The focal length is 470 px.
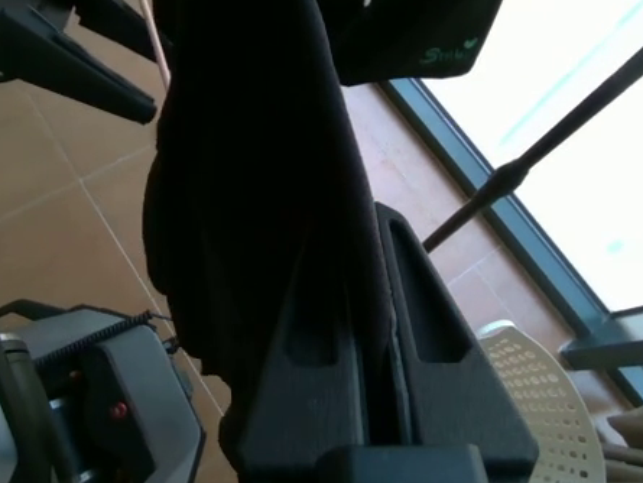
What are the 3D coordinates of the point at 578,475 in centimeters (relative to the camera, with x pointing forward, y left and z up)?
(99.4, -55.4, -50.2)

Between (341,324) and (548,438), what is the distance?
1211 millimetres

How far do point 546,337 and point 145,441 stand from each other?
1.157 m

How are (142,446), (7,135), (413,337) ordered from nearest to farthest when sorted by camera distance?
(413,337)
(142,446)
(7,135)

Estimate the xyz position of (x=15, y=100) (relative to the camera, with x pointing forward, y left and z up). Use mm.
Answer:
(1303, 867, 399)

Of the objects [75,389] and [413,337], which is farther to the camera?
[75,389]

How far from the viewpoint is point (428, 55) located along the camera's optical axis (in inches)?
27.53

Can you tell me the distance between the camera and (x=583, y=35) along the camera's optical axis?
1174 millimetres

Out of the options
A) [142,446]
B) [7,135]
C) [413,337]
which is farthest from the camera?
[7,135]

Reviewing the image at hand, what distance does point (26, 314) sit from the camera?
0.935 metres

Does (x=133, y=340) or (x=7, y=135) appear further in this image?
(x=7, y=135)

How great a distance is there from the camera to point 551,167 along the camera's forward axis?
142.9 centimetres

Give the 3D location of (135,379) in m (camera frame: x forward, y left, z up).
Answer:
(0.920, 0.369, -0.274)

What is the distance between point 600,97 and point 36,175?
51.96 inches

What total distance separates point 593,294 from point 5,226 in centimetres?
168.9

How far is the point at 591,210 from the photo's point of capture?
4.529ft

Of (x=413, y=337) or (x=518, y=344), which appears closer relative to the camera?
(x=413, y=337)

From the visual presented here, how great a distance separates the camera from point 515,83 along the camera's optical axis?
55.29 inches

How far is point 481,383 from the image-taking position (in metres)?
0.092

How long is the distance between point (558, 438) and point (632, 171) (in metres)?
0.717

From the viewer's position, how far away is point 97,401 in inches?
35.20

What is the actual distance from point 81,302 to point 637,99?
147.2cm

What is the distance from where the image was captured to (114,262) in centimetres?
121.4
